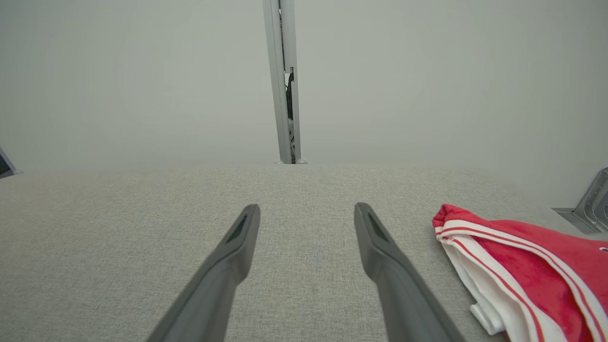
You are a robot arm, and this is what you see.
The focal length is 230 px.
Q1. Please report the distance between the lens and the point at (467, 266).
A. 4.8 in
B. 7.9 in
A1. B.

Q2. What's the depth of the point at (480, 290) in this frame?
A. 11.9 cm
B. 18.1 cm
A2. B.

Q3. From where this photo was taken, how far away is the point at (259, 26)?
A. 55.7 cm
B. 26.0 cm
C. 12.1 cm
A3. A.

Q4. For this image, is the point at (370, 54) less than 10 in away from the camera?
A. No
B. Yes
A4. A.

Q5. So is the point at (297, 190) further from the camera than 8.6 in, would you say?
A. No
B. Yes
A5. B.

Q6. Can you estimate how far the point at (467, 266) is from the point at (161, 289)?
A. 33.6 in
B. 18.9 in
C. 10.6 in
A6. C.

